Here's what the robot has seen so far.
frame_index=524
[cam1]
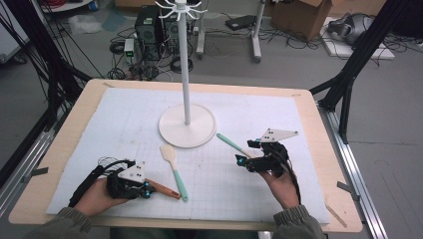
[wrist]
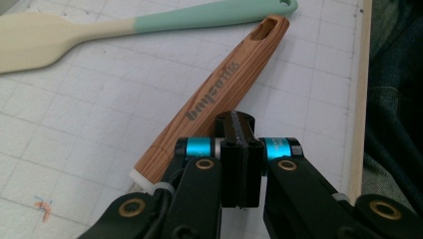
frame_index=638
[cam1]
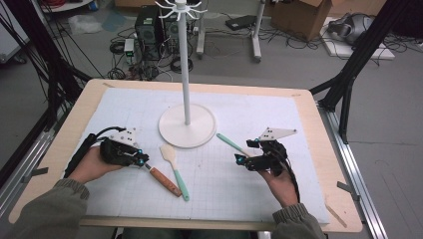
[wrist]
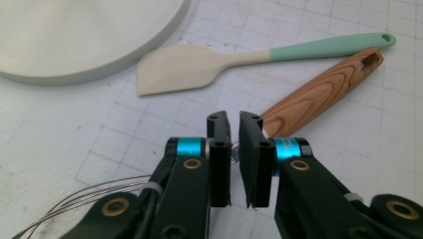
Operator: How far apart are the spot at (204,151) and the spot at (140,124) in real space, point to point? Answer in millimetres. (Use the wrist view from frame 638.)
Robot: Around 93 millimetres.
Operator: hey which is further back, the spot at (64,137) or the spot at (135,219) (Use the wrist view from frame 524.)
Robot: The spot at (64,137) is more distant.
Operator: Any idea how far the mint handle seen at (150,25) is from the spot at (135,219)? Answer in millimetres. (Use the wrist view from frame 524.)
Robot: Around 118 millimetres, point to point.
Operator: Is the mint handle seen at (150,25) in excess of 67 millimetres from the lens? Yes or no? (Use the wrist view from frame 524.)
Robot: yes
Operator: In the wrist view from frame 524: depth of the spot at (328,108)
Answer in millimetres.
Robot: The camera is 125 millimetres from the spot at (328,108).
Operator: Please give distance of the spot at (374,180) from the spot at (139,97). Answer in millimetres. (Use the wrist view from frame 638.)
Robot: That's roughly 173 millimetres.
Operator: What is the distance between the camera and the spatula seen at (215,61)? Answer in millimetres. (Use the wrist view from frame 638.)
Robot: Maybe 169 millimetres.
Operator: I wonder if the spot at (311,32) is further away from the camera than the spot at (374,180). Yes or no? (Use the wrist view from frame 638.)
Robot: yes
